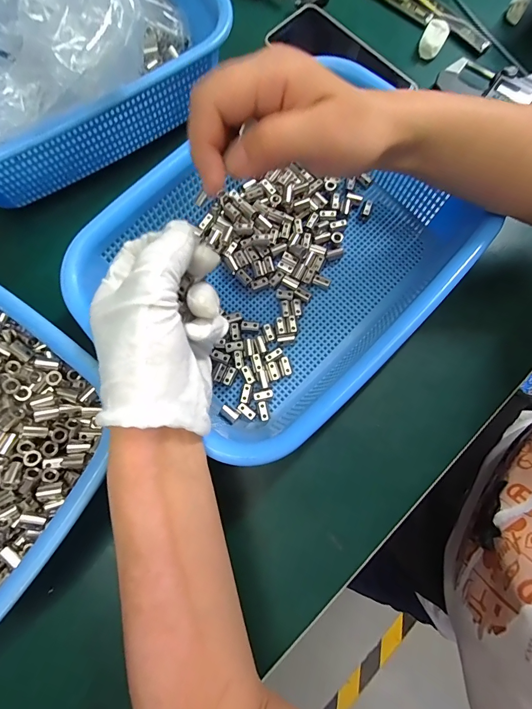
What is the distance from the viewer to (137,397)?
15.8cm

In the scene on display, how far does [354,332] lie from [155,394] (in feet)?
0.613

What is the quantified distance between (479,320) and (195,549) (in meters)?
0.296

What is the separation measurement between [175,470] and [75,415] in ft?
0.362

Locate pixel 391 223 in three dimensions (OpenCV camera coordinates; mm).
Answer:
(114, -119, 319)

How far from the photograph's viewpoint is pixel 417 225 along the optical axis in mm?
318

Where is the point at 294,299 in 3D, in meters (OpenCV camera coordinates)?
(0.024, -0.045, 0.293)

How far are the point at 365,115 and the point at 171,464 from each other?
7.73 inches

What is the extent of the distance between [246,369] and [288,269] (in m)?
0.095

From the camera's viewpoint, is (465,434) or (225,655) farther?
(465,434)

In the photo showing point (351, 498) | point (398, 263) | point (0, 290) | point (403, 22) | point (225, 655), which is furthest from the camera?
point (403, 22)

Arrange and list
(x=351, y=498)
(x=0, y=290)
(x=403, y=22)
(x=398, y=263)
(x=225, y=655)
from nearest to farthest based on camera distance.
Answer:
(x=225, y=655) < (x=0, y=290) < (x=351, y=498) < (x=398, y=263) < (x=403, y=22)

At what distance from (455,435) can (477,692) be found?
0.151 m

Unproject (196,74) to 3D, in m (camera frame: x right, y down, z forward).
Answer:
(-0.060, -0.242, 0.304)

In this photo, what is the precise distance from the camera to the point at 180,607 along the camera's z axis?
0.176 metres

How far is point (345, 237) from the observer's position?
31.3 cm

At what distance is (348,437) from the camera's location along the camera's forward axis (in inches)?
11.08

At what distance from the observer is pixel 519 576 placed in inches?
7.57

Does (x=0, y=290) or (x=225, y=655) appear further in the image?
(x=0, y=290)

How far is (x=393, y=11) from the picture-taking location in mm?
389

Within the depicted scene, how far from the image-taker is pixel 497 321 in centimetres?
31.5

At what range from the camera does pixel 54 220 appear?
339 millimetres
